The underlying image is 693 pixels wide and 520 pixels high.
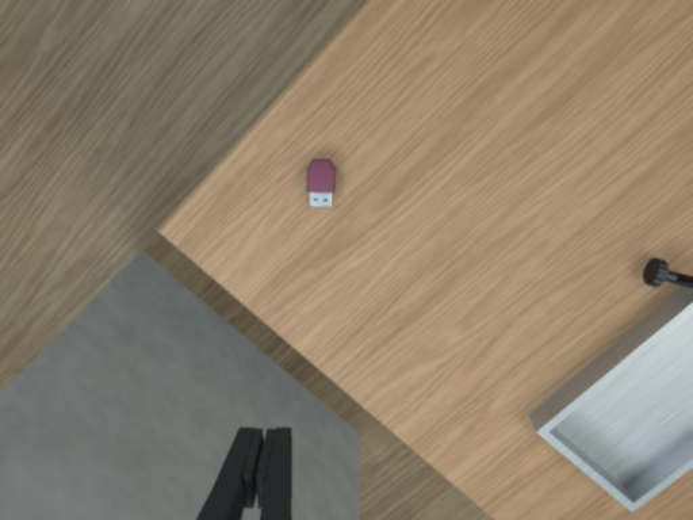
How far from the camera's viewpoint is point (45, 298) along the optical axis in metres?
1.16

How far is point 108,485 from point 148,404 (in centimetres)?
15.5

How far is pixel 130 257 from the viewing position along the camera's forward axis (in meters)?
1.12

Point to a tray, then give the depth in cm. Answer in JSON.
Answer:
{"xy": [632, 409], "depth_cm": 46.2}

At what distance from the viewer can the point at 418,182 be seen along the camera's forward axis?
0.41 m

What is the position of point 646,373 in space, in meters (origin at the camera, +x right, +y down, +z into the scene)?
(0.217, 0.082, 0.451)

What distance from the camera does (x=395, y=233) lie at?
1.385 feet

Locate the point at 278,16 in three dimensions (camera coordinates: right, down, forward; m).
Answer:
(-0.107, -0.381, 0.979)

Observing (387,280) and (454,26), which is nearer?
(454,26)

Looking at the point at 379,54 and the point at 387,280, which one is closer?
the point at 379,54

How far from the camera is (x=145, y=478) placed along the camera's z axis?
748mm

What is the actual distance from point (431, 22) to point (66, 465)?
59.3 cm

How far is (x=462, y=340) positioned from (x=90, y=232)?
86.0 centimetres

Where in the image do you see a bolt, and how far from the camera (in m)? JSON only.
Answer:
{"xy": [662, 272], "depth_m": 0.408}

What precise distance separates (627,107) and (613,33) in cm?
4.6

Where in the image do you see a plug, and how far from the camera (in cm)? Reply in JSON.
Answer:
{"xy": [321, 182], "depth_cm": 40.0}

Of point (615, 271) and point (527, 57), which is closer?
point (527, 57)

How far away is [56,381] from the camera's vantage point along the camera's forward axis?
75.2 cm

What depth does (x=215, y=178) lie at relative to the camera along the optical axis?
412mm

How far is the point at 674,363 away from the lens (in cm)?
44.8
